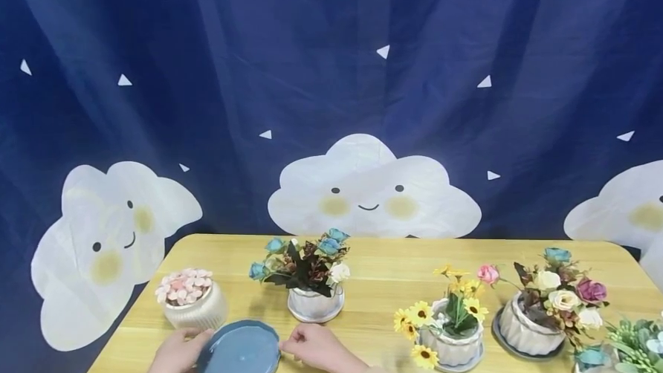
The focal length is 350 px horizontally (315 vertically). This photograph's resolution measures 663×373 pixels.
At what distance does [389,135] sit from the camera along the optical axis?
64.6 centimetres

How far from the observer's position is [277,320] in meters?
0.616

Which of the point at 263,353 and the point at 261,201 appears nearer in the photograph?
the point at 263,353

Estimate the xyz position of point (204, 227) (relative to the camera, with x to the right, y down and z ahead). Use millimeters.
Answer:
(-308, 113, 855)

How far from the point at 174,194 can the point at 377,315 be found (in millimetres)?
558

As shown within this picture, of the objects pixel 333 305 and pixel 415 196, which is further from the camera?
pixel 415 196

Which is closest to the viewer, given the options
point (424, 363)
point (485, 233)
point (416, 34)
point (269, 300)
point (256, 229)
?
point (424, 363)

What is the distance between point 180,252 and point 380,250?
0.459m

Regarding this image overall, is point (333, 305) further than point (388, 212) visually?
No

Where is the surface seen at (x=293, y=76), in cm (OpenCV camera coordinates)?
(-6.2, -20.0, 58.6)

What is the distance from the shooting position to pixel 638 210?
0.655m

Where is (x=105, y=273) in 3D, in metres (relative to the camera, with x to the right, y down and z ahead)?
(-0.397, 0.171, 0.616)

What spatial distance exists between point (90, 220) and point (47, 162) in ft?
0.386

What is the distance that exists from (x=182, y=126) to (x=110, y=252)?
28.7cm

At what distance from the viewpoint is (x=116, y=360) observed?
587 mm

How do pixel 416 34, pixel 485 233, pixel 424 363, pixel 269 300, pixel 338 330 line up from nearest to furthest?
pixel 424 363
pixel 416 34
pixel 338 330
pixel 269 300
pixel 485 233

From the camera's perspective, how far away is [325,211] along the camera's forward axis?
0.770 meters

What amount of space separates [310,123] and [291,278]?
1.004ft

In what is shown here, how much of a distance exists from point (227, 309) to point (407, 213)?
1.391ft

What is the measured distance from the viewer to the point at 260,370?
0.546 metres

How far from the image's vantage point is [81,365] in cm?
56.5

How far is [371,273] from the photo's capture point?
0.713m

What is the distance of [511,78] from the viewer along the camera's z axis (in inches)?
21.72
